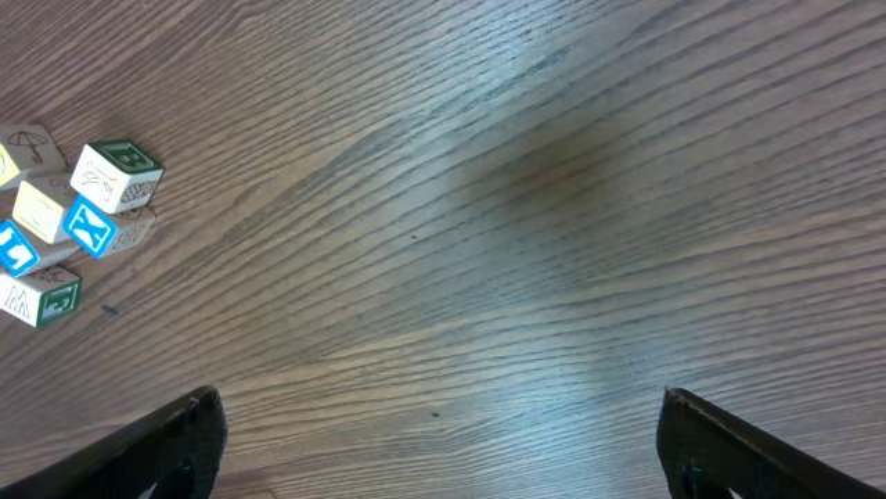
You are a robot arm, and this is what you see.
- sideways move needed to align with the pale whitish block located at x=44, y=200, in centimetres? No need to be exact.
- Left 24 centimetres.
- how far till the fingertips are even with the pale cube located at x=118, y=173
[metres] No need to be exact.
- 0.17 metres.
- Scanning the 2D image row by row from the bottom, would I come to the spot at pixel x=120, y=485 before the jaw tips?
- Yes.
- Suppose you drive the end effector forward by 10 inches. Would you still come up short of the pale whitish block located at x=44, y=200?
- No.
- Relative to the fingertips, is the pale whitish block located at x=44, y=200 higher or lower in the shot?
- Higher.
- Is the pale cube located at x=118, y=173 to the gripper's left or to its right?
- Left.
